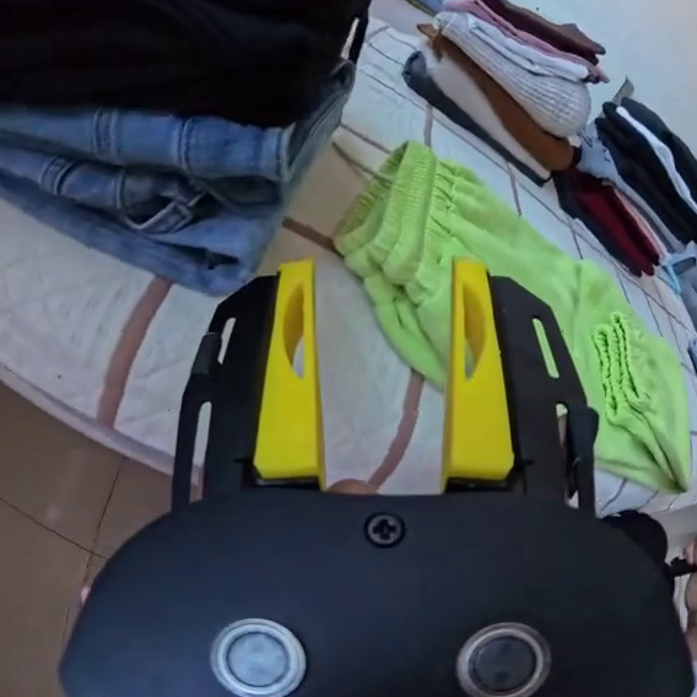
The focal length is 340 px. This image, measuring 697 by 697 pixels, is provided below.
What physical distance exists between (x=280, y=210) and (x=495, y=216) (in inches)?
11.67

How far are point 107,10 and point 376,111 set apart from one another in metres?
0.500

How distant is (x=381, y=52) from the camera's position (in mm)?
635

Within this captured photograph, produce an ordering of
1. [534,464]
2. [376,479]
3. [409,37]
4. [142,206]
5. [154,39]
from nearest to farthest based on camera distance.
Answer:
[534,464]
[154,39]
[142,206]
[376,479]
[409,37]

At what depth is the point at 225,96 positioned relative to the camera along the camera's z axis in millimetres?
144

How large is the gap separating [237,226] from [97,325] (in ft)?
0.421

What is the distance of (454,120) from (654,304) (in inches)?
36.91

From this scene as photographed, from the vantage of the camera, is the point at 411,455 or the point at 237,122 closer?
the point at 237,122

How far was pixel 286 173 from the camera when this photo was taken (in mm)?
171

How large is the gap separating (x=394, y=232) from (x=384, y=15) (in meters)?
1.326

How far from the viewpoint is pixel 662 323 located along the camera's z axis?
0.858 metres

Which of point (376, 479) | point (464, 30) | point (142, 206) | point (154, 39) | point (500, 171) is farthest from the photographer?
point (500, 171)

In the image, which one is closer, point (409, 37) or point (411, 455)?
point (411, 455)

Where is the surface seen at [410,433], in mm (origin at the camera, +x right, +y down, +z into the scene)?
(55, 79, 310)

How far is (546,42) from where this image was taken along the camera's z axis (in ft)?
1.438

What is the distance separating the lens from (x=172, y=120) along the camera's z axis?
15.1 cm

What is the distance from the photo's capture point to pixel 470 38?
1.487 feet

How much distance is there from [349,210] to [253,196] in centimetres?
16.7

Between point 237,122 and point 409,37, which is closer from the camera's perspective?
point 237,122

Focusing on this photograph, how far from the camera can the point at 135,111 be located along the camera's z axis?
145mm

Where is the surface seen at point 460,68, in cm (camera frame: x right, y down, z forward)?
(23.2, -56.5, 52.2)

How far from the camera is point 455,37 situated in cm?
45.8

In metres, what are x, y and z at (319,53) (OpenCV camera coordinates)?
(-0.020, -0.166, 0.148)
